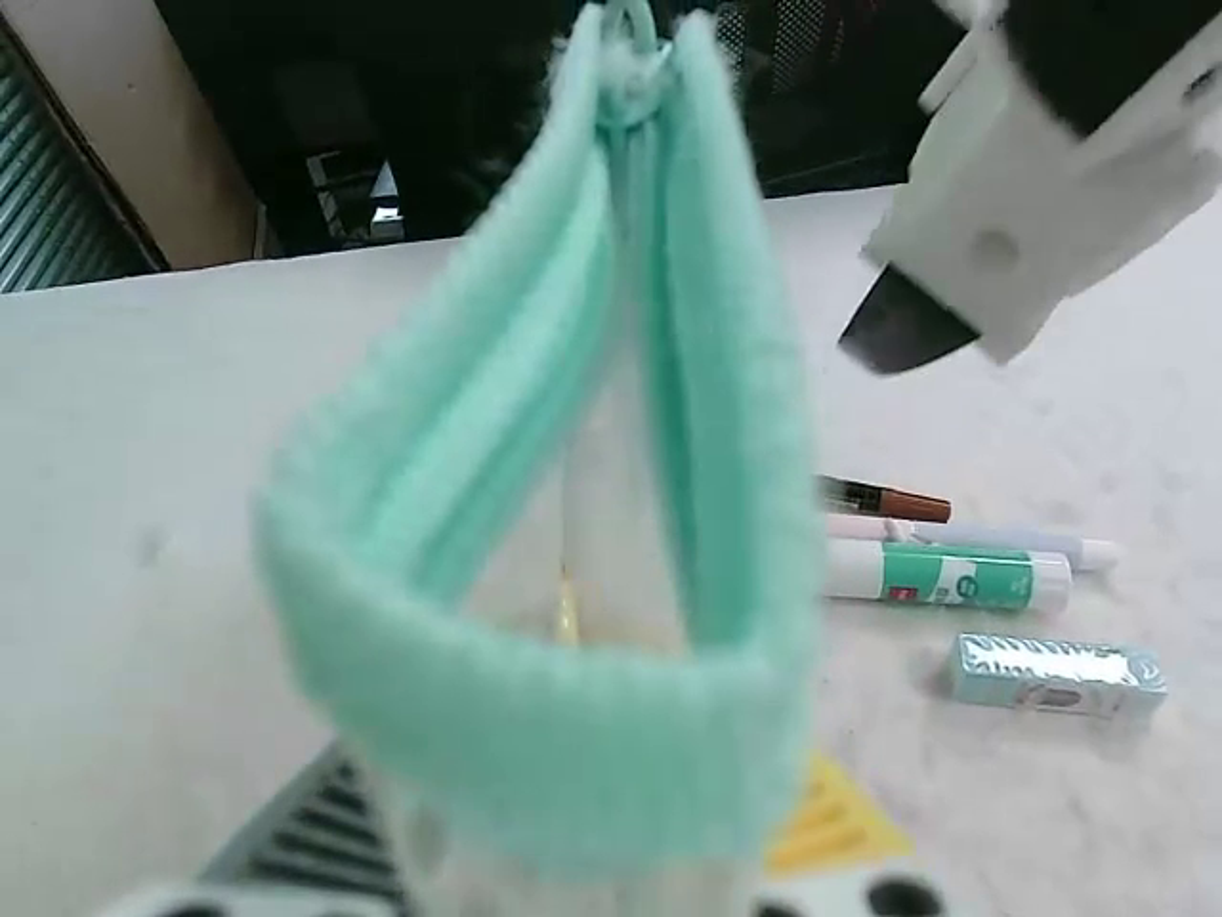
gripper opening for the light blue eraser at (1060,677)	2 centimeters
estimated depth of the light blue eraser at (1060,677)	26 centimeters
